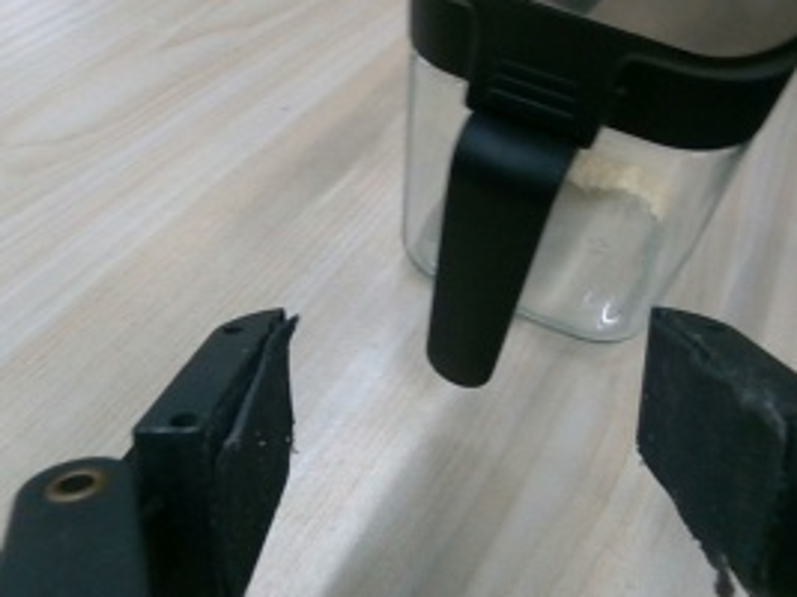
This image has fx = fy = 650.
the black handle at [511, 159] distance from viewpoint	10.5 centimeters
